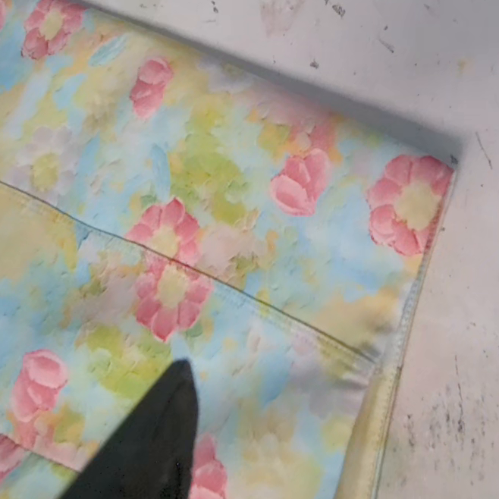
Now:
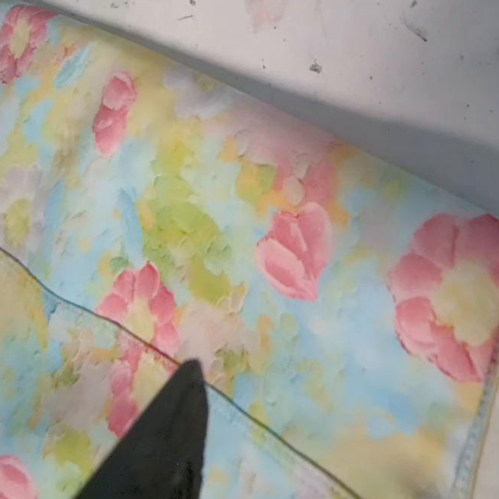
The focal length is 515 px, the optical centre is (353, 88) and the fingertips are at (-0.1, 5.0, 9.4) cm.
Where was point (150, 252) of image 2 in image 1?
[177, 191]
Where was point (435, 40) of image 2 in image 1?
[399, 52]
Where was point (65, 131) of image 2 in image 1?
[98, 100]
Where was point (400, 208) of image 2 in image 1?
[377, 150]
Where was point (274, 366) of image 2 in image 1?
[278, 263]
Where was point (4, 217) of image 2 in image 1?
[30, 167]
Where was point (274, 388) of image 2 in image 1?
[277, 278]
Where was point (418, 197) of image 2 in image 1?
[389, 144]
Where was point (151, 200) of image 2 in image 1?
[181, 151]
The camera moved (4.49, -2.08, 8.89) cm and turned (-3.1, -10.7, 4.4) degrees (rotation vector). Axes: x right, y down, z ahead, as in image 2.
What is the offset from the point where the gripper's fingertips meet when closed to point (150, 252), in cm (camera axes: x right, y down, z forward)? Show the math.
In image 1: (177, 191)
Lens distortion: small
Corrected for the turn = (177, 191) rotated by (3.1, 10.7, -4.4) degrees = (287, 167)
Shift in x = 287 − 150 = 137 px
Pixels from centre = 287 − 353 = -66 px
Depth = (focal length × move right − pixels from centre × move ahead) / shift = (515 × 4.49 − (-66) × 8.89) / 137 = (2312.35 − (-586.74)) / 137 = 2899.09 / 137 = 21.2 cm
Right of the camera ≈ -8.4 cm
Down from the camera ≈ 6.4 cm
From the fingertips = (right, down, depth) − fingertips = (-8.4, 6.4, 21.2) − (-0.1, 5.0, 9.4) = (-8.3, 1.4, 11.8) cm
If I closed now, would that point be between the fingertips? no
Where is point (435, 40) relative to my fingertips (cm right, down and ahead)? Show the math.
In image 1: (399, 52)
Lens distortion: small
Corrected for the turn = (399, 52) rotated by (3.1, 10.7, -4.4) degrees = (495, 15)
Shift in x = 495 − 435 = 60 px
Pixels from centre = 495 − 353 = 142 px
Depth = (focal length × move right − pixels from centre × move ahead) / shift = (515 × 4.49 − 142 × 8.89) / 60 = (2312.35 − 1262.38) / 60 = 1049.97 / 60 = 17.5 cm
Right of the camera = (x − centre x) × depth / focal length = (435 − 353) × 17.5 / 515 = 2.8 cm
Down from the camera = (y − centre y) × depth / focal length = (40 − 88) × 17.5 / 515 = -1.6 cm
From the fingertips = (right, down, depth) − fingertips = (2.8, -1.6, 17.5) − (-0.1, 5.0, 9.4) = (2.9, -6.6, 8.1) cm
If I closed now, would that point be between the fingertips? no
